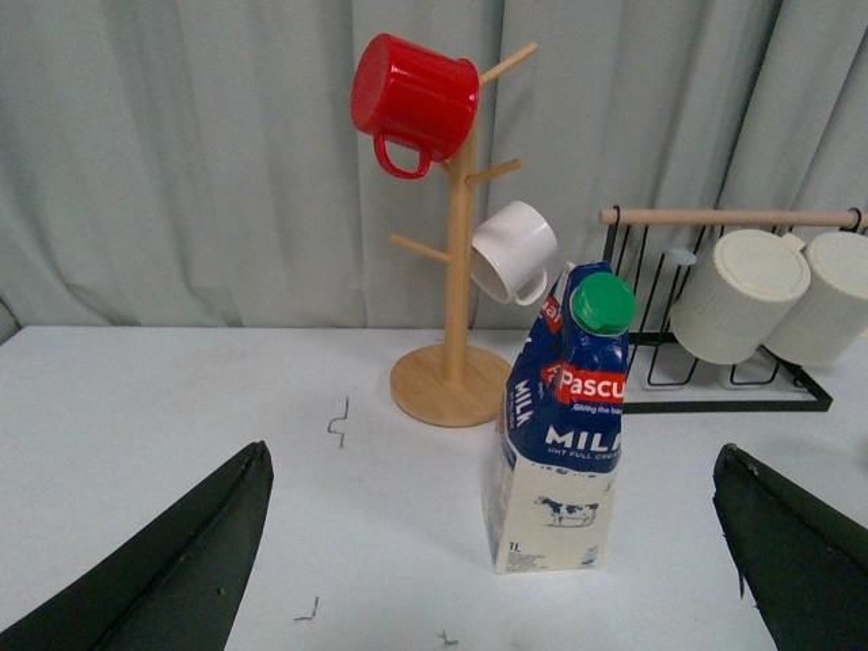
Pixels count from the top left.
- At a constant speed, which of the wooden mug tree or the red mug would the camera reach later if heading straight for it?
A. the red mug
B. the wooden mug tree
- B
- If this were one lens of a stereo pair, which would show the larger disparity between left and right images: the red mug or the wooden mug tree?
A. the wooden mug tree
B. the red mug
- B
